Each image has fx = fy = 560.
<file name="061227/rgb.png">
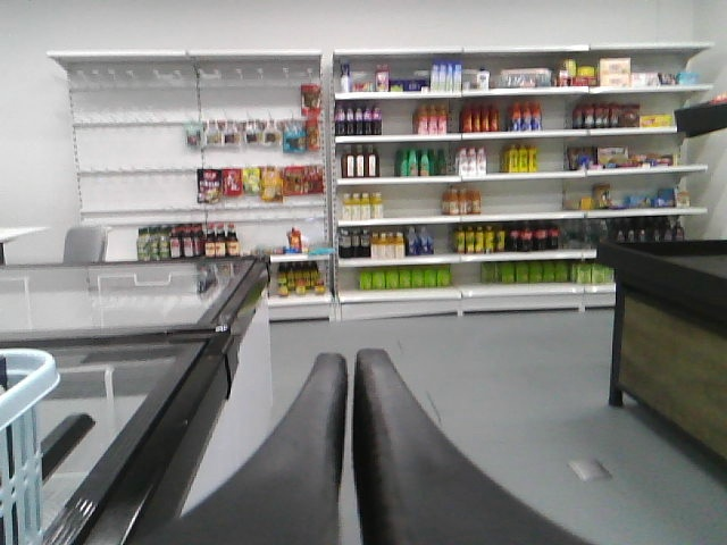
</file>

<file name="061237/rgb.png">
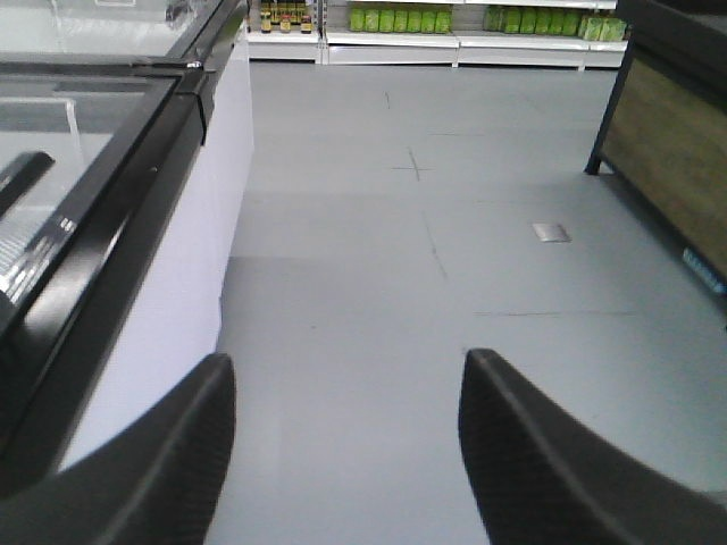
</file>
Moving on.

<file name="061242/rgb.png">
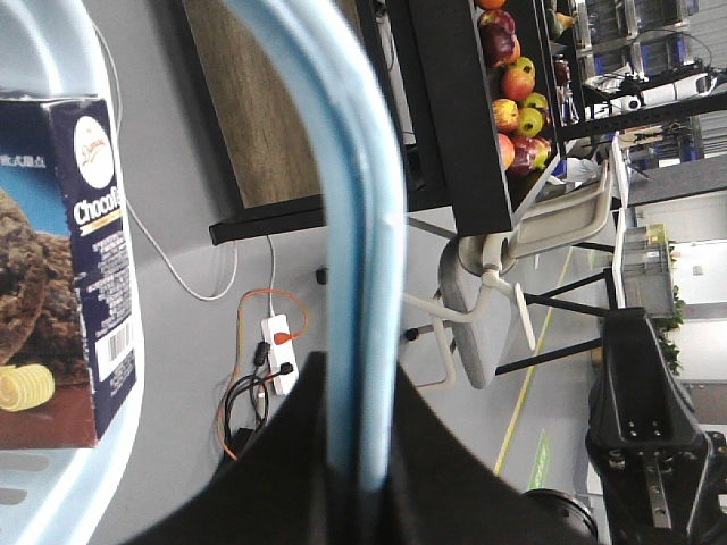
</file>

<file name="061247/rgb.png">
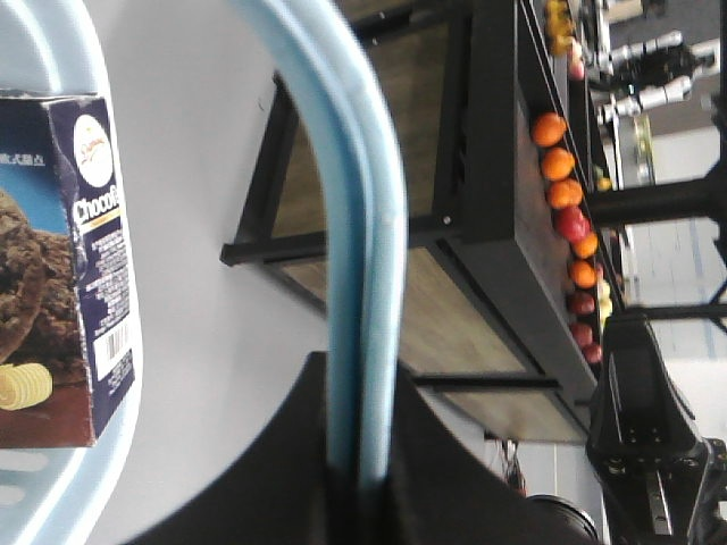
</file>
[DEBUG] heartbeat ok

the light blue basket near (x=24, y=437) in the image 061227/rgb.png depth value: 1.3 feet
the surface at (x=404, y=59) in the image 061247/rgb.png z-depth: 4.9 feet
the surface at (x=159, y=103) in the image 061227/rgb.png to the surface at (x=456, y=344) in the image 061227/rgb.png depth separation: 2.1 feet
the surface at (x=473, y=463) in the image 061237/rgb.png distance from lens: 0.4 feet
